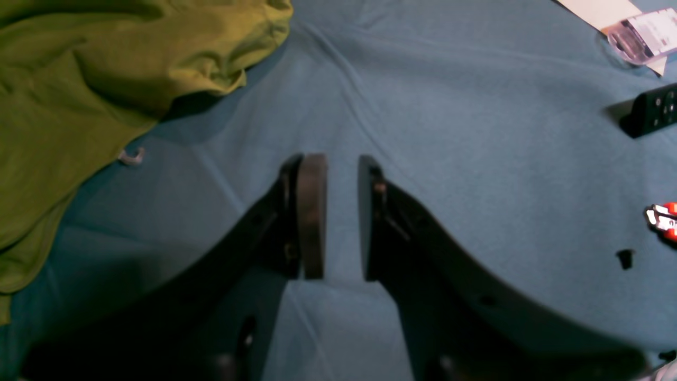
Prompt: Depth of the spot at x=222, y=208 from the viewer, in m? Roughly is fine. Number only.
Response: 0.23

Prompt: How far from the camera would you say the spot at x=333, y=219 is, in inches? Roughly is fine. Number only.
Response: 9

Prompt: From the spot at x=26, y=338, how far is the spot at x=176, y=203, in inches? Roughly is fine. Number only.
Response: 5

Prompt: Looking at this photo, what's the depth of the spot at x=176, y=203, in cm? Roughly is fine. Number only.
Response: 23

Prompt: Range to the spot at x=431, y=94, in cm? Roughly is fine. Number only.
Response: 26

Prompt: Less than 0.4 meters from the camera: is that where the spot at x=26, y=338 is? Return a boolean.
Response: True

